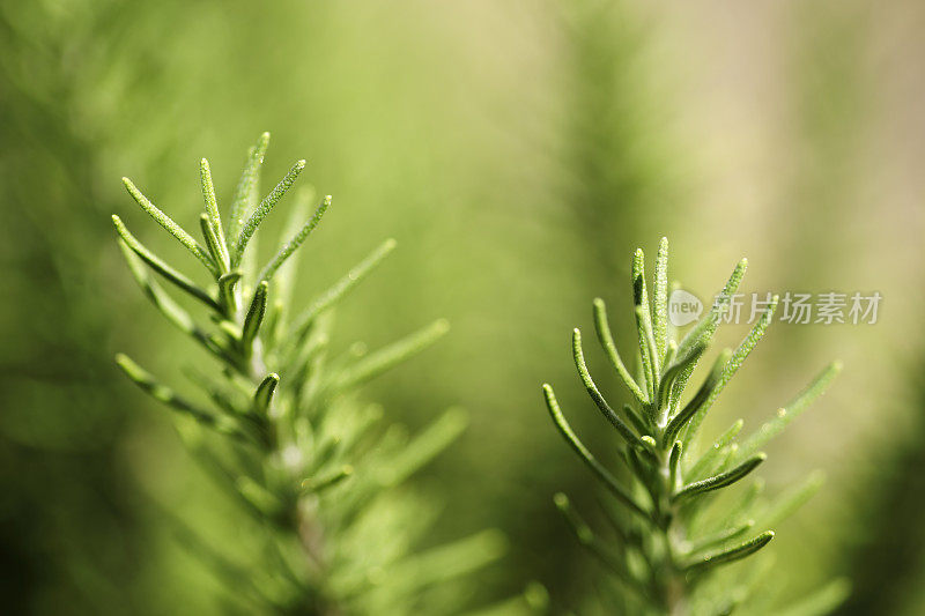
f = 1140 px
(1) What distance is the rosemary plant at (x=296, y=421) from the camera at?
A: 17.8 cm
B: 8.6 cm
Solution: A
(2) Give the depth of the spot at (x=102, y=353) relative to the camera.
A: 15.1 cm
B: 24.6 cm
Solution: B
(3) Which of these two is further from the camera: the spot at (x=131, y=110), the green needle-like leaf at (x=732, y=366)?
A: the spot at (x=131, y=110)
B: the green needle-like leaf at (x=732, y=366)
Solution: A
(4) Tell me: the spot at (x=60, y=138) or the rosemary sprig at (x=678, y=453), which is nearer the camera?
A: the spot at (x=60, y=138)
B: the rosemary sprig at (x=678, y=453)
Solution: B
(5) What is the Euclidean distance between the green needle-like leaf at (x=732, y=366) and the rosemary sprig at (x=678, y=453)?
A: 4.1 cm
B: 1.4 cm
C: 7.1 cm
D: 2.4 cm
Solution: B
